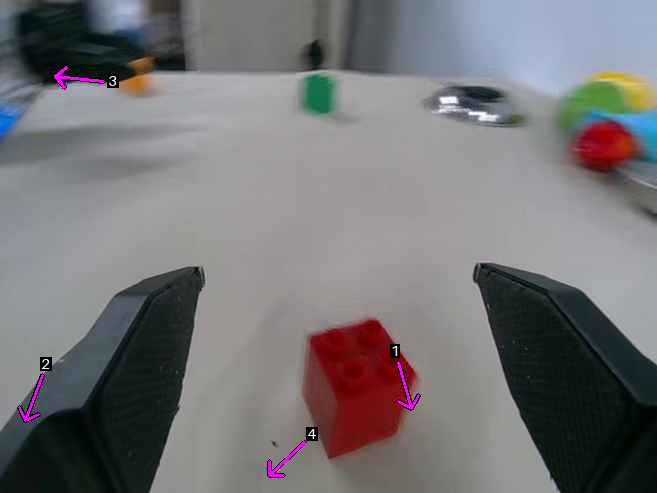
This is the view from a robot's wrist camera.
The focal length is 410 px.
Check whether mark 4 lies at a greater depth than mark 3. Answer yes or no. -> No.
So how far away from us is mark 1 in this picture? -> About 0.178 metres from the camera.
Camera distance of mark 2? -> Approximately 0.053 metres.
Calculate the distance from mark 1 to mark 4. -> Around 0.067 metres.
